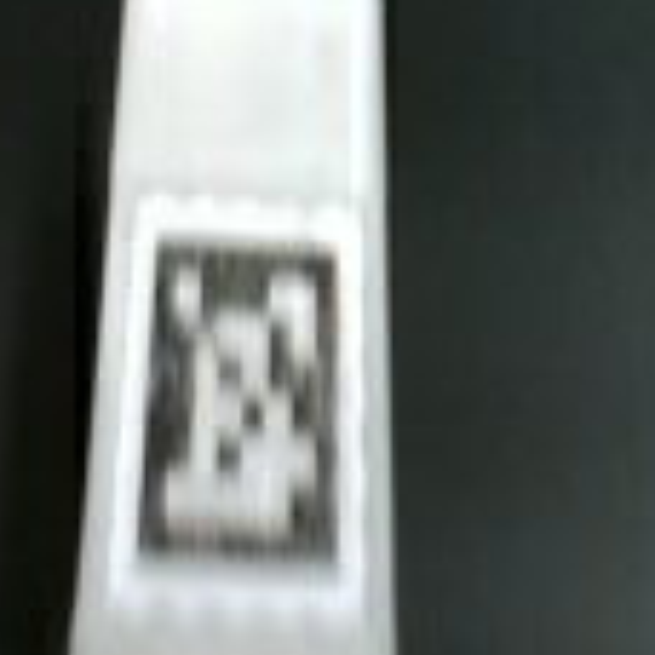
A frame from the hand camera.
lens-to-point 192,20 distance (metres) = 0.106
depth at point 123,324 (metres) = 0.095
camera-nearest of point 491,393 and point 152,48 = point 152,48
